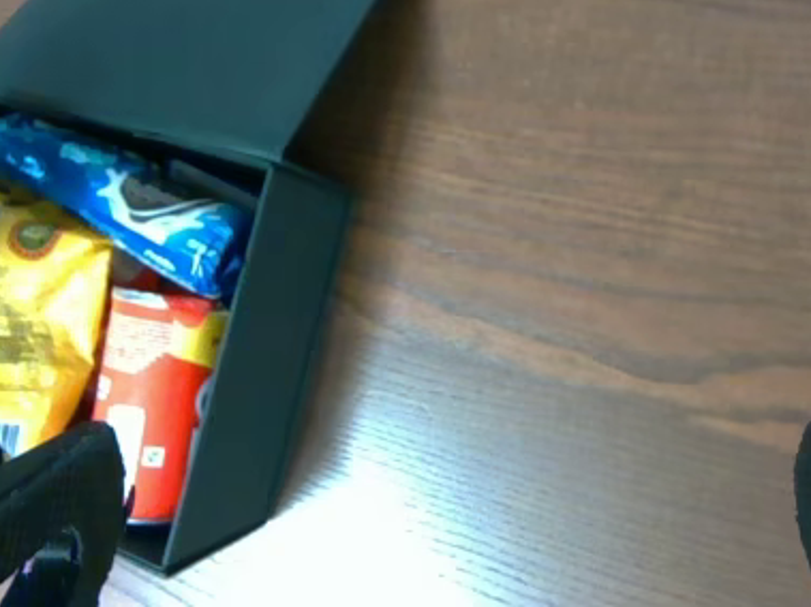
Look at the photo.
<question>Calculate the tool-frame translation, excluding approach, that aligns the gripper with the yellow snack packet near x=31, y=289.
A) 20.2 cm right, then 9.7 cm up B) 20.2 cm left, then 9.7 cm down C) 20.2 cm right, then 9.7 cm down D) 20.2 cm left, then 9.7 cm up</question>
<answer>B)</answer>
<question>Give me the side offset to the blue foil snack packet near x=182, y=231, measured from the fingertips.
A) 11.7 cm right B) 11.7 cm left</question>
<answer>B)</answer>
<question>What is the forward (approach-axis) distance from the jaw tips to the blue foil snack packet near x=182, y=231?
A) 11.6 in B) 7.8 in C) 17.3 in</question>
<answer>B)</answer>
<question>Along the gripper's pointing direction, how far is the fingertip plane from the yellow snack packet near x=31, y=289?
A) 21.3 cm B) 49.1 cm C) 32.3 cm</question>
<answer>A)</answer>
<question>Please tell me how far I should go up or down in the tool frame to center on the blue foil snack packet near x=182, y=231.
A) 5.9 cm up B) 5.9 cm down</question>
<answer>B)</answer>
